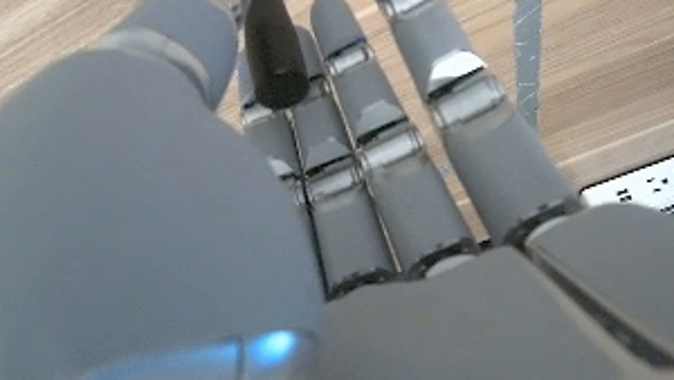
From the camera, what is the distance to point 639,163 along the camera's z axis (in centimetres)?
64.1

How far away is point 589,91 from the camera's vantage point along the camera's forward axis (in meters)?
0.456

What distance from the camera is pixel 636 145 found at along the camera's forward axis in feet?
1.934

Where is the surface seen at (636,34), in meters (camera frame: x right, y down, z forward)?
(0.227, -0.110, 0.402)

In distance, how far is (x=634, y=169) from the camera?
2.131ft

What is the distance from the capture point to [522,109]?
1.481 feet

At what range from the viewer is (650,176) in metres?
0.638

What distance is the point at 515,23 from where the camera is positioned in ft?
1.145

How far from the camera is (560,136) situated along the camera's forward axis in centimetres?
51.7

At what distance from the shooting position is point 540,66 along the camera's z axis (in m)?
0.401

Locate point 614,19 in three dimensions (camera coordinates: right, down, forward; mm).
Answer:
(197, -114, 376)
